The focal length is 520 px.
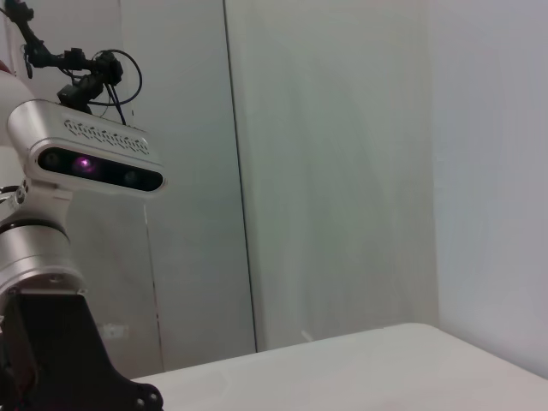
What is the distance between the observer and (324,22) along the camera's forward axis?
1.09 m

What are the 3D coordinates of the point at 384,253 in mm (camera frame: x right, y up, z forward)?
(201, -88, 990)

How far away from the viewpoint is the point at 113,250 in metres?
1.57

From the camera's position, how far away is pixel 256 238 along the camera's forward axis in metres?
1.61

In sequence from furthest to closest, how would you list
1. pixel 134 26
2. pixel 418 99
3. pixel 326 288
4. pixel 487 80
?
pixel 134 26, pixel 326 288, pixel 418 99, pixel 487 80

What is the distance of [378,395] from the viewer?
1.903 feet

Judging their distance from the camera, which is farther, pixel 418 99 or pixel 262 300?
pixel 262 300

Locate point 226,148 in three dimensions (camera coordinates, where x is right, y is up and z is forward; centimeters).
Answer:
(-16.8, 18.5, 164.0)

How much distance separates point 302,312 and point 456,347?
705 mm

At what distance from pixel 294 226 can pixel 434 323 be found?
645 mm

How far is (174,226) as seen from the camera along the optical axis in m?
1.62

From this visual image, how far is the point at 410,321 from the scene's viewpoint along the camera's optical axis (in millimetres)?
945

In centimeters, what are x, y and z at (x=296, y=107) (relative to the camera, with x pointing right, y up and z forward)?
(4.1, 24.2, 125.7)

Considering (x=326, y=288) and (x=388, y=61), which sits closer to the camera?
(x=388, y=61)

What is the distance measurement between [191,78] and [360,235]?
2.683 ft

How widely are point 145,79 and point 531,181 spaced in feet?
4.09

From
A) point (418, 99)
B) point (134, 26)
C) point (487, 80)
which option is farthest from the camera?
point (134, 26)

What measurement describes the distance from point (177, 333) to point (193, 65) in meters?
0.84

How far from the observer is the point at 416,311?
36.14 inches

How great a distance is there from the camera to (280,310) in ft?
4.97

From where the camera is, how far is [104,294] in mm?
1578

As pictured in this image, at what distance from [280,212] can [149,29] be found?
0.67m

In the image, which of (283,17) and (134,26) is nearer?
(283,17)
